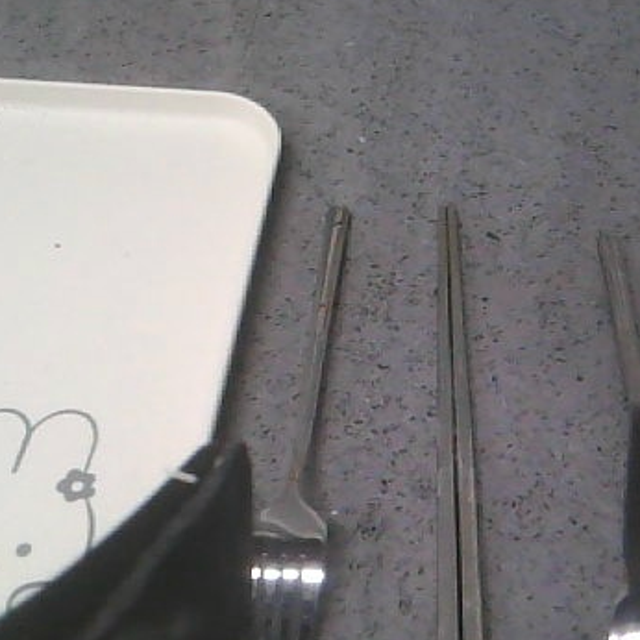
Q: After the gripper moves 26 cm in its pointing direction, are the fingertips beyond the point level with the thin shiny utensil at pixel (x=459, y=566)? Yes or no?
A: Yes.
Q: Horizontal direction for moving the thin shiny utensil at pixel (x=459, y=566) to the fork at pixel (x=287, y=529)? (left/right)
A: Left.
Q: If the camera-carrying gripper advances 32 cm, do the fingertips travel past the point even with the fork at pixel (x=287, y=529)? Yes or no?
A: Yes.
